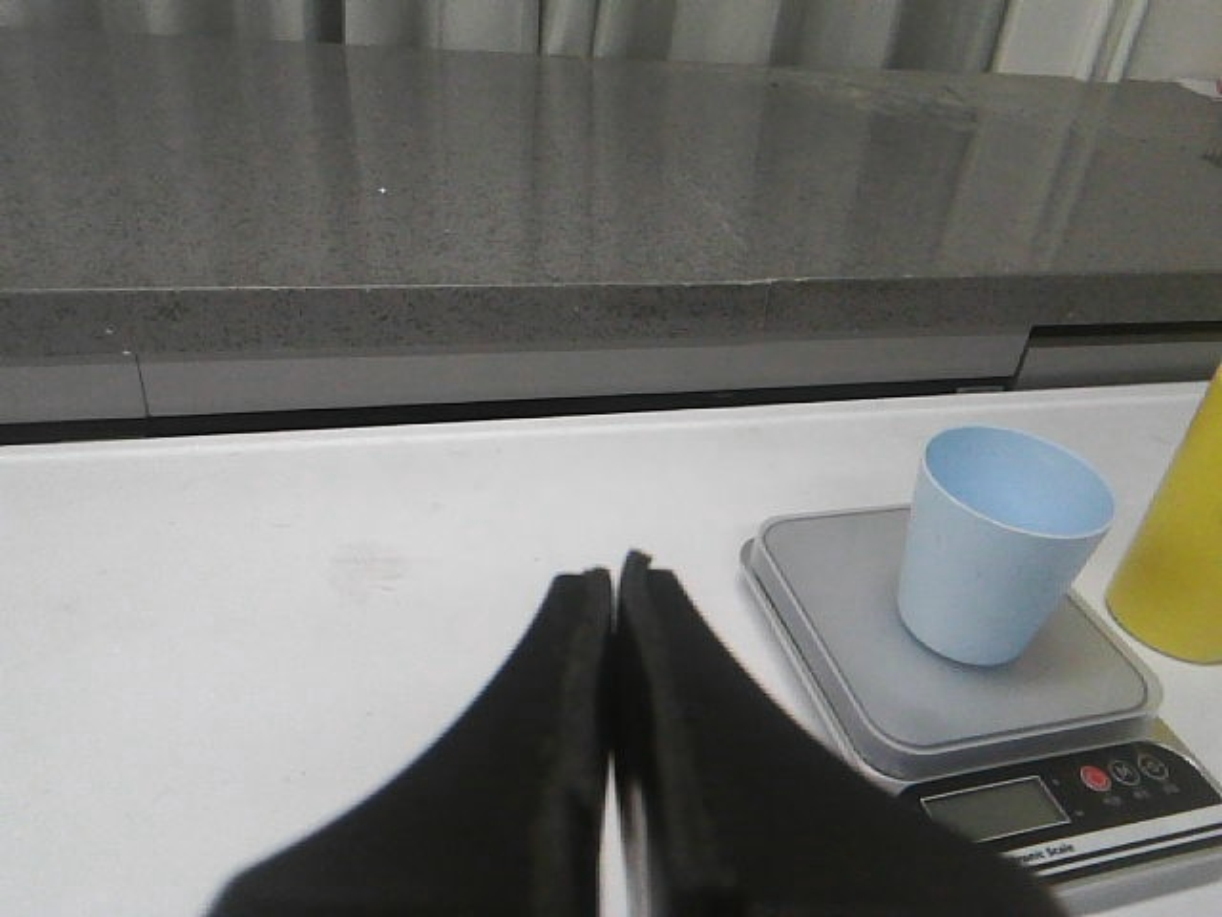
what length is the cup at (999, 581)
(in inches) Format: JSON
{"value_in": 4.0}

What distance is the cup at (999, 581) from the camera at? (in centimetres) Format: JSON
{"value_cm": 37.0}

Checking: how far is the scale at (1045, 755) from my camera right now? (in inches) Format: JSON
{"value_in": 15.2}

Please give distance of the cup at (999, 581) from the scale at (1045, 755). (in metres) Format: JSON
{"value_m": 0.079}

